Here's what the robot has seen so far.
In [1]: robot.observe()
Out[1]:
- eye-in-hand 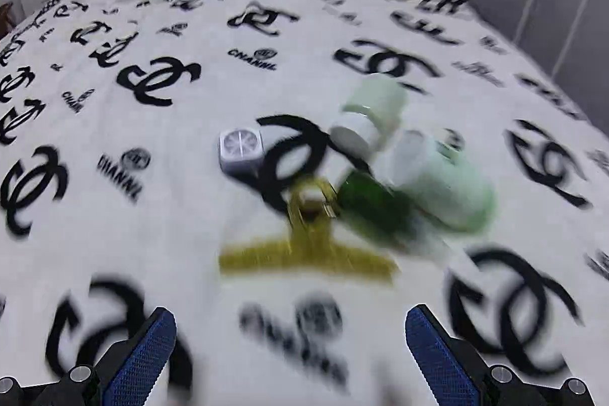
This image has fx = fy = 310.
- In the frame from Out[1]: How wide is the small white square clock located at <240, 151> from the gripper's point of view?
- Roughly 3.2 centimeters.
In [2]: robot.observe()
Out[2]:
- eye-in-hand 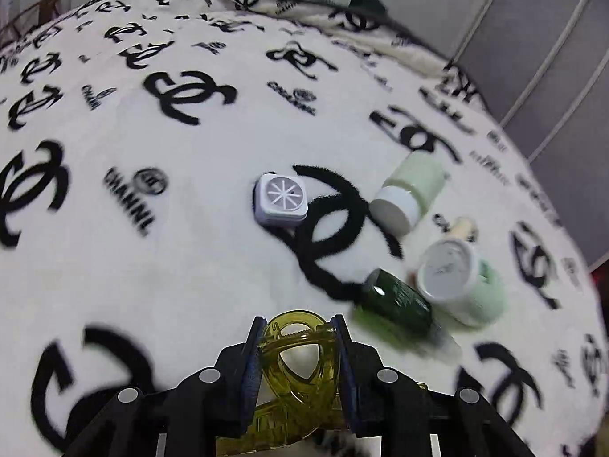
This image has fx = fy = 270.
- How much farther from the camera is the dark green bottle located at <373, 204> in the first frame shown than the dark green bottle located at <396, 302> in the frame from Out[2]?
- 3.7 centimeters.
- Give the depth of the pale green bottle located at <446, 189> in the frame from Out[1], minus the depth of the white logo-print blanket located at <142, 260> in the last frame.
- 3.5 centimeters.
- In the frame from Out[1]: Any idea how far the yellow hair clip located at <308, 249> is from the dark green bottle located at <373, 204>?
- Roughly 5.0 centimeters.
